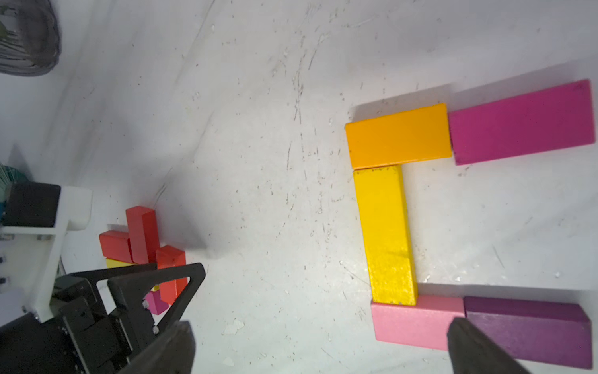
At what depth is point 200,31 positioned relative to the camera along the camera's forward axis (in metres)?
0.23

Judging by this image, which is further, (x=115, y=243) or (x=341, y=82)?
(x=115, y=243)

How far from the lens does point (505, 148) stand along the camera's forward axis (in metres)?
0.13

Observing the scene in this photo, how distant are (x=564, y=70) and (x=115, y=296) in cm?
30.7

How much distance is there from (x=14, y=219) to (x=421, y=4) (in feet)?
0.96

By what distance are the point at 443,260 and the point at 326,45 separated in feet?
0.52

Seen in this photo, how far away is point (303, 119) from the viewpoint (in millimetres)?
202

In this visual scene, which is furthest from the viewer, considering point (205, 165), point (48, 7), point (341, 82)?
point (48, 7)

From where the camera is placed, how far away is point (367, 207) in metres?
0.18

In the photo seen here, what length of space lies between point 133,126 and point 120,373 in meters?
0.28

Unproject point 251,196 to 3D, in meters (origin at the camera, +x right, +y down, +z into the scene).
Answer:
(-0.042, 0.008, 0.243)

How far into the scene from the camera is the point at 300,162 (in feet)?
0.69

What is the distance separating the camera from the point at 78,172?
1.233 feet

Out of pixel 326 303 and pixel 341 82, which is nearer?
pixel 341 82

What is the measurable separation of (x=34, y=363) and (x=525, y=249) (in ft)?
1.04

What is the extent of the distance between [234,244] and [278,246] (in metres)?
0.05

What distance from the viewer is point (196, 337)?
32.9 cm

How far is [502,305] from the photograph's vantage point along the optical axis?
15.7 centimetres

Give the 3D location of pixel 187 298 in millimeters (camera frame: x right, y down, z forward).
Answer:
(-97, 92, 247)

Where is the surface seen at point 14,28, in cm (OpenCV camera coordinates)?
(-31.2, -16.2, 31.5)

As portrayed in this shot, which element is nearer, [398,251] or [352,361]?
[398,251]

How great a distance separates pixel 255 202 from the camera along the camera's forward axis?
242mm

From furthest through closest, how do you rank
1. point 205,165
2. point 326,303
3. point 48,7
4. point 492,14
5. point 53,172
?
point 53,172
point 48,7
point 205,165
point 326,303
point 492,14
